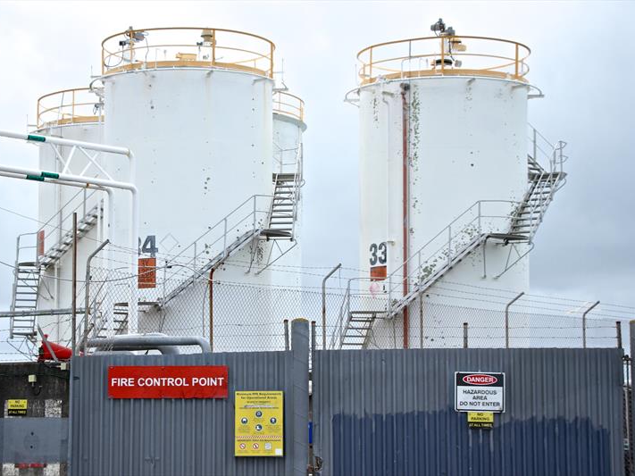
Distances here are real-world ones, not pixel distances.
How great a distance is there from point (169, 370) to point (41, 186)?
26.3 metres

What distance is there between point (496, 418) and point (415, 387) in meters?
1.33

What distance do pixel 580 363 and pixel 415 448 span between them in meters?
2.87

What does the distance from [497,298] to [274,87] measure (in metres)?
9.21

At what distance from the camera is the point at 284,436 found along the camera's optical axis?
773 inches

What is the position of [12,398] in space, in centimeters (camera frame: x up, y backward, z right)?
(-270, -2115, -512)

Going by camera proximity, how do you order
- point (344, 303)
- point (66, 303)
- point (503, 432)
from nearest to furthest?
point (503, 432) → point (344, 303) → point (66, 303)

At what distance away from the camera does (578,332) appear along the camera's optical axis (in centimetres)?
2674

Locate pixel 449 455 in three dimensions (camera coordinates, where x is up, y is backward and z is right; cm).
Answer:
(-338, -1952, 205)

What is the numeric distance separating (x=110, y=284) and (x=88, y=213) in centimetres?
968

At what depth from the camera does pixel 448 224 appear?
36.4m

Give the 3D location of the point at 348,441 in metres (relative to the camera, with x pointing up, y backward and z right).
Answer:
(-3.18, -19.63, 0.49)

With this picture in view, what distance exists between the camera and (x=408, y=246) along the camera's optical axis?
36536mm

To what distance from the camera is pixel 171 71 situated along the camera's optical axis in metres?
35.3

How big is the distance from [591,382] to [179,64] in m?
19.2

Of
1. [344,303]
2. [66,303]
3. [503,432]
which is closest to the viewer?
[503,432]

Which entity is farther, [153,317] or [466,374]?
[153,317]

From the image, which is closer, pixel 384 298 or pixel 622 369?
pixel 622 369

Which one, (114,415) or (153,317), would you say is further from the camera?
(153,317)

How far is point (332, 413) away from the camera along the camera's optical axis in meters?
19.7

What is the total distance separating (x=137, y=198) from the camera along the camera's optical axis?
31.9 metres

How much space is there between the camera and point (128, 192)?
35.6 meters

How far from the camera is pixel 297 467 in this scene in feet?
64.1
